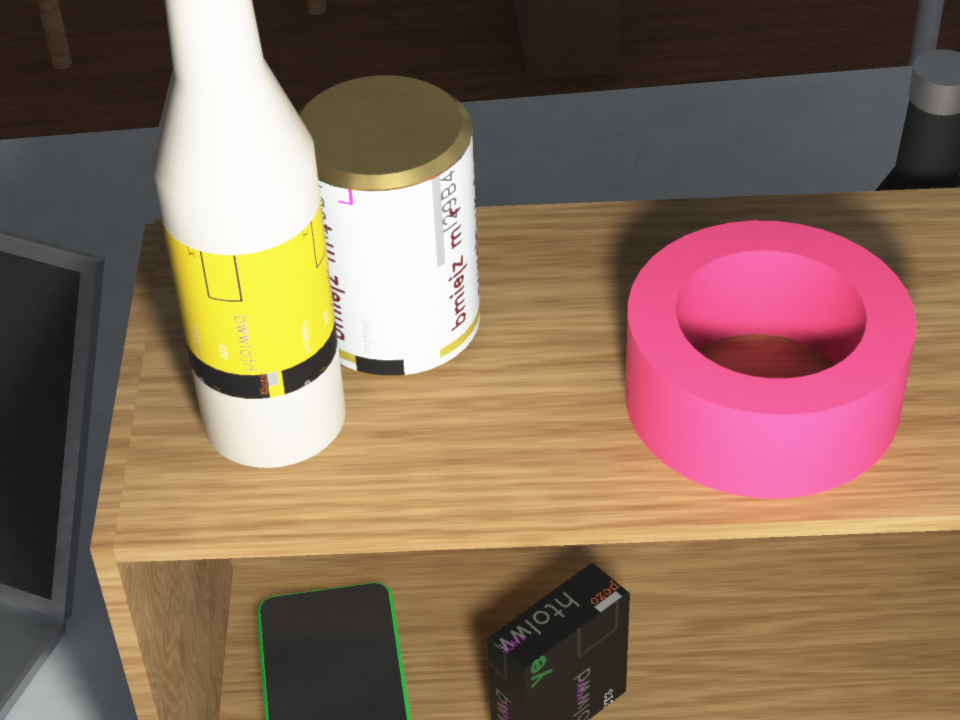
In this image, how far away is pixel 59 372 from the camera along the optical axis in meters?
0.970

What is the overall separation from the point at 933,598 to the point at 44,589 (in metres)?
0.493

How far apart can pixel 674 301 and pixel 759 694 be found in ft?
1.019

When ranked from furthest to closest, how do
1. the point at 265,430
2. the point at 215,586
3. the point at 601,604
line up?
the point at 215,586
the point at 601,604
the point at 265,430

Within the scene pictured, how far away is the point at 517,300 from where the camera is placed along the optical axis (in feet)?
2.661

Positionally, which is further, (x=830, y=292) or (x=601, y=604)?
(x=601, y=604)

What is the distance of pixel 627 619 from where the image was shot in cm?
92.2

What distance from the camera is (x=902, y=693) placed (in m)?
0.960

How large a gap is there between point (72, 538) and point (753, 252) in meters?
0.437

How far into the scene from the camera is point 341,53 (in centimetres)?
260.9

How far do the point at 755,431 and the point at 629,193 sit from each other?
60.1 centimetres

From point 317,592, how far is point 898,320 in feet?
1.352

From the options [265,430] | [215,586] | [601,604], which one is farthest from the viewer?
[215,586]

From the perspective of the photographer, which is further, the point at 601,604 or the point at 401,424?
the point at 601,604

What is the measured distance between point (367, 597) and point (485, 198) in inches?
14.74

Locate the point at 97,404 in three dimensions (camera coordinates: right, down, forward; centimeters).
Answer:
(-24.2, 2.8, 114.7)

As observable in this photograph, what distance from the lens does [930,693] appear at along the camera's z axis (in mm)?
960

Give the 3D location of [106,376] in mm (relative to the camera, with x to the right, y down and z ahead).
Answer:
(-240, 11, 1165)

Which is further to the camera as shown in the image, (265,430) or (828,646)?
(828,646)

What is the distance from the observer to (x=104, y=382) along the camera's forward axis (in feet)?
3.809

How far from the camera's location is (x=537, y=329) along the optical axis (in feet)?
2.615

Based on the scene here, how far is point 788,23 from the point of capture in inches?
103.42

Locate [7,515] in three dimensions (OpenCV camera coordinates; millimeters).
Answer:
(-262, 86, 1006)
